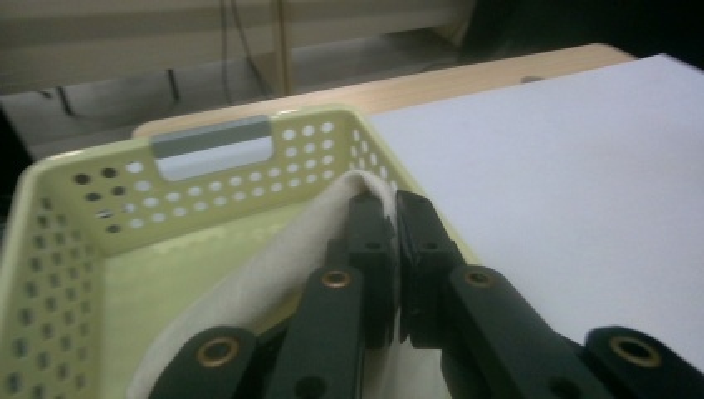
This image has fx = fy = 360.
<question>hey which is further back, the spot at (583, 241) or the spot at (138, 19)</question>
<answer>the spot at (138, 19)</answer>
<question>is the spot at (409, 316) further away than 4.9 centimetres from cam
Return a boolean.</question>
<answer>true</answer>
<question>Pick the farther one: the spot at (98, 35) or the spot at (517, 22).</question>
<answer>the spot at (517, 22)</answer>
<question>depth from camera for the spot at (567, 40)
(Unit: cm) Round it. Don't use digits.</question>
<answer>one hundred twenty-five centimetres</answer>
<question>I'd like the distance from the camera to the spot at (128, 354). (Unit: cm) Round it. Don't use digits.</question>
<answer>twenty-two centimetres</answer>
